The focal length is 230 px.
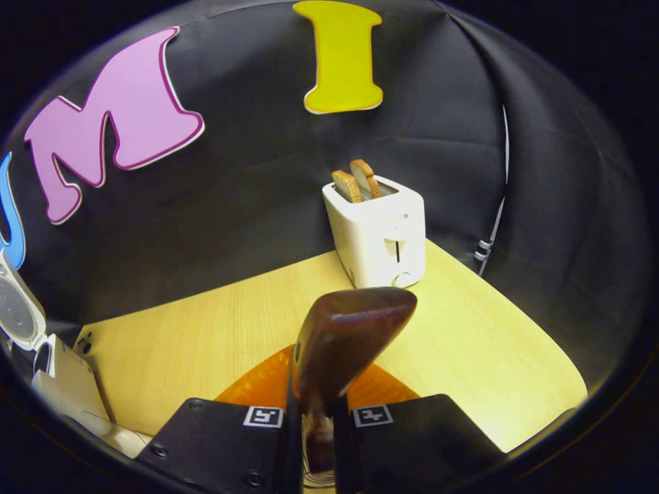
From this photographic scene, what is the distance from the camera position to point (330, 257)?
1.578 feet

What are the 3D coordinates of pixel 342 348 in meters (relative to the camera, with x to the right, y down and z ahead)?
(0.004, 0.034, 0.060)

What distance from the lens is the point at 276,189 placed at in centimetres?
36.7

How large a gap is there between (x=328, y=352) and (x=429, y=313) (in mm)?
300

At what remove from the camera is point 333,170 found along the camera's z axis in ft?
1.29

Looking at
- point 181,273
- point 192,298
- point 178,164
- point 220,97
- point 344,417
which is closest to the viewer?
point 344,417

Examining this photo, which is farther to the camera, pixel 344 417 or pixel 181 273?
pixel 181 273

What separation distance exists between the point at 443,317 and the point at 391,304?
0.29m

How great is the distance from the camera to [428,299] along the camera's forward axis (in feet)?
1.08

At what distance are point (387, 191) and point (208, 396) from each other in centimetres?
46.5

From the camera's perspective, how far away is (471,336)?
249mm

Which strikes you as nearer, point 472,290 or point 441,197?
point 472,290

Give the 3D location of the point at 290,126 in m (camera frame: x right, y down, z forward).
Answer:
(-0.056, -0.216, 0.307)

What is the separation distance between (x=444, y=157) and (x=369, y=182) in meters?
0.21

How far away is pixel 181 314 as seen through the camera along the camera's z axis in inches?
15.39

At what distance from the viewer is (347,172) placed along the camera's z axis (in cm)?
41.1

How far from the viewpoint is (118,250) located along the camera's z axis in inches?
11.18

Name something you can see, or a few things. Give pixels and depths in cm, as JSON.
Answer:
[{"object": "wooden spoon", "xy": [345, 344], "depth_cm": 6.0}]
